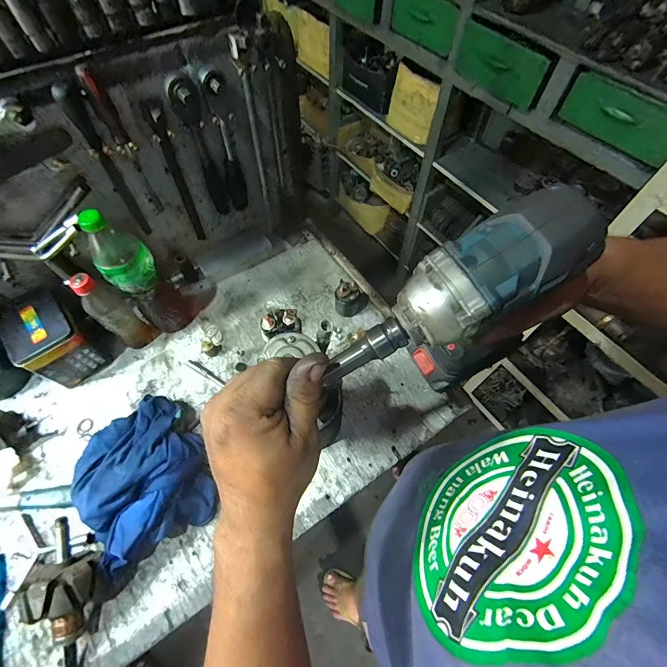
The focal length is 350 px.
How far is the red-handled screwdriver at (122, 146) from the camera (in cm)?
51.7
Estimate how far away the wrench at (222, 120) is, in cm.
59.7
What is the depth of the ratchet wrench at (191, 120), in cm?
58.3
